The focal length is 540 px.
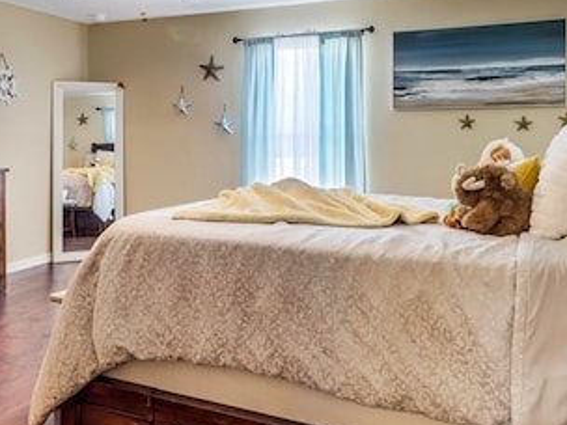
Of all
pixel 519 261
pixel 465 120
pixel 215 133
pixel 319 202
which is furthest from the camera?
pixel 215 133

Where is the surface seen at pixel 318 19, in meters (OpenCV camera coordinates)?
(0.30, -1.75, 4.80)

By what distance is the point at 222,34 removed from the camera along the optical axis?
5108 mm

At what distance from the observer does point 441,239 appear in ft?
5.51

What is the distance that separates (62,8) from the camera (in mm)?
4894

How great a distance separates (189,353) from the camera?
67.7 inches

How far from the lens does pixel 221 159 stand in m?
5.25

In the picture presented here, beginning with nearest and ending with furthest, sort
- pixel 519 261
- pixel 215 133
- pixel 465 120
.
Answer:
pixel 519 261, pixel 465 120, pixel 215 133

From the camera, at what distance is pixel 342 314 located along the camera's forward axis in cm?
154

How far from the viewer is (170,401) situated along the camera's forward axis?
1.77m

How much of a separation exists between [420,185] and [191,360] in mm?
3324

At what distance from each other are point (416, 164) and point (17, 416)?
3.45m

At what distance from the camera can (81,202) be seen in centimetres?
582

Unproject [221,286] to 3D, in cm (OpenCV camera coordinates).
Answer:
(-20, 22, 169)

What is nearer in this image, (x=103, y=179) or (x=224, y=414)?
(x=224, y=414)

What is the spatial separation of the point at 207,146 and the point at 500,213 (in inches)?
151

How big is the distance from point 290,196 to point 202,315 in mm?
710

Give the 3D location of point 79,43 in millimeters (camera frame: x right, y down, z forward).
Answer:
(-2185, -1808, 5549)

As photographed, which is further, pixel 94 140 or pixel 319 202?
pixel 94 140

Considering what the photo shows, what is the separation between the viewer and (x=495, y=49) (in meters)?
4.31

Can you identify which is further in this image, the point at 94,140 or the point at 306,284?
the point at 94,140

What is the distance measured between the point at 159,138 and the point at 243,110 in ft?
3.28

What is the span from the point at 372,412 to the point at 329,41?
3807 millimetres
